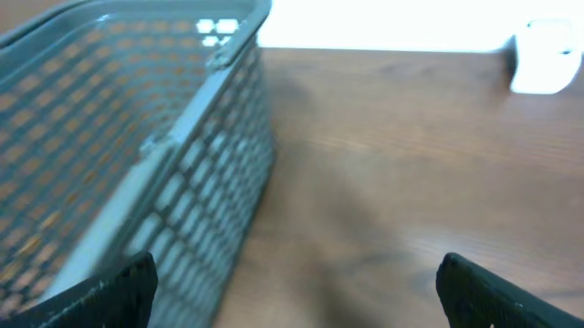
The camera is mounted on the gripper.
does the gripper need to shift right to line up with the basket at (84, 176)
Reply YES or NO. NO.
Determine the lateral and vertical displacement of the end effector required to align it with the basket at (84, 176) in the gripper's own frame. 300 mm to the left, then 128 mm down.
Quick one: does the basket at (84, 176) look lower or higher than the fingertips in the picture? Higher.
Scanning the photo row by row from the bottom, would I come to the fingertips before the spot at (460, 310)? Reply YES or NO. NO.
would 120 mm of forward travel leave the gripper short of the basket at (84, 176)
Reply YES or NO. YES.
